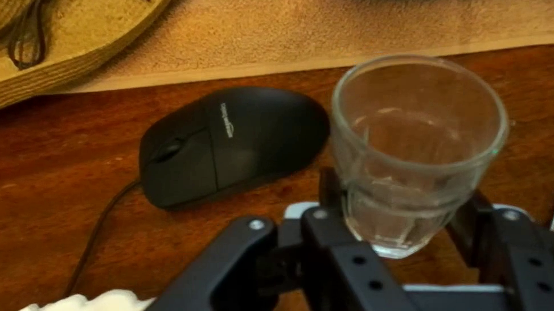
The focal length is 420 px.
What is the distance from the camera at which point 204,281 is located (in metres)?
0.097

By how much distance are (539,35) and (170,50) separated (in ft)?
0.759

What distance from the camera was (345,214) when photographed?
0.148 metres

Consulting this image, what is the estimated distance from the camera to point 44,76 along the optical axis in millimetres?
262

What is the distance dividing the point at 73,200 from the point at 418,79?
211mm

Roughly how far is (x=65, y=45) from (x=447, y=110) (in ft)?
0.865

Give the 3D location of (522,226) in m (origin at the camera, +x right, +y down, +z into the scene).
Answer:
(0.071, 0.020, 0.115)

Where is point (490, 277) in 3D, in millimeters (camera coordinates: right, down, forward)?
(59, 34, 112)

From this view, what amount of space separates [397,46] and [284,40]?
7.2cm

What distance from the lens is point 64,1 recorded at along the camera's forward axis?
30.0 cm

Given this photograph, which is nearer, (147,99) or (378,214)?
(378,214)

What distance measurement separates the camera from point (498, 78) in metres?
0.228

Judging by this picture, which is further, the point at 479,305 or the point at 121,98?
the point at 121,98

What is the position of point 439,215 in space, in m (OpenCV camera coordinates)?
(0.051, 0.019, 0.128)

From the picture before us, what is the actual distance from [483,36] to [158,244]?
22.1cm

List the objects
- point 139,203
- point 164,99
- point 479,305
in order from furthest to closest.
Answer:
point 164,99, point 139,203, point 479,305

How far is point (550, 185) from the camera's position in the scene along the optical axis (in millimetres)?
196

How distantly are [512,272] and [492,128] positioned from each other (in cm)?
5.2

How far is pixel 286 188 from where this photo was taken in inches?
9.01

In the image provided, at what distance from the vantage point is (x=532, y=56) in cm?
23.0

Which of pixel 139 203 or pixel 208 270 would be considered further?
pixel 139 203

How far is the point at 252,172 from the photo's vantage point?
21.4 cm

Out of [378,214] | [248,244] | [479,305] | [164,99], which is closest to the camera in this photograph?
[479,305]
